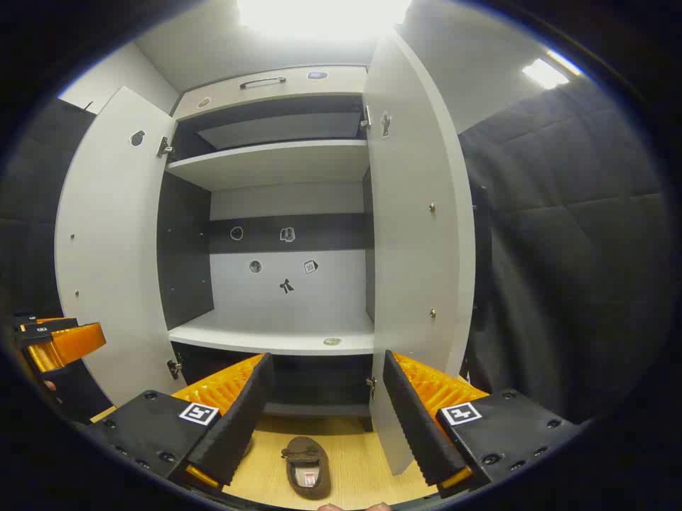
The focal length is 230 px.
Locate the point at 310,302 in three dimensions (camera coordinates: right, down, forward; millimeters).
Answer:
(-94, 165, 679)

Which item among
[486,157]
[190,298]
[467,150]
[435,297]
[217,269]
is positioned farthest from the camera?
[467,150]

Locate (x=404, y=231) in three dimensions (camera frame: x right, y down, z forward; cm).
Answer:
(7.0, -3.1, 24.1)

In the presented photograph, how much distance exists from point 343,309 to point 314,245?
0.238 m

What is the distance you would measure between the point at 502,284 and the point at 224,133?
1.241m

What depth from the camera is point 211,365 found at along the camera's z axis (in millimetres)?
534

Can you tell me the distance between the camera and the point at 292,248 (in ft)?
2.226

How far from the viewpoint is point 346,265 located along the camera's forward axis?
685 mm

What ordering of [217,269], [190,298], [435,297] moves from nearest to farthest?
[435,297]
[190,298]
[217,269]

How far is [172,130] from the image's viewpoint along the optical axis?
1.161ft

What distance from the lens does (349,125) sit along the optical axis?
58.3 centimetres

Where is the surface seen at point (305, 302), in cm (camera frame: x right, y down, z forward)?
(-11.0, 16.5, 67.8)

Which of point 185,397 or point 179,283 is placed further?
point 179,283

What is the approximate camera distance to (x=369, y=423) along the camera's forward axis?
40.3 centimetres

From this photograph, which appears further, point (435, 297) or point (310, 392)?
point (310, 392)

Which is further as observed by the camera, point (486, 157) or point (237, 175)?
point (486, 157)

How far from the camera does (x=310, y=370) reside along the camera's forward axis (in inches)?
23.05

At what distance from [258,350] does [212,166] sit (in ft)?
1.564

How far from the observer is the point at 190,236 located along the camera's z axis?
0.539 metres

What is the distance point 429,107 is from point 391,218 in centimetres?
17.2

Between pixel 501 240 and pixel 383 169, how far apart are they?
33.90 inches

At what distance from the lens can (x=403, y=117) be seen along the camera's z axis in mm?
198

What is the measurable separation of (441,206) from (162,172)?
552 mm
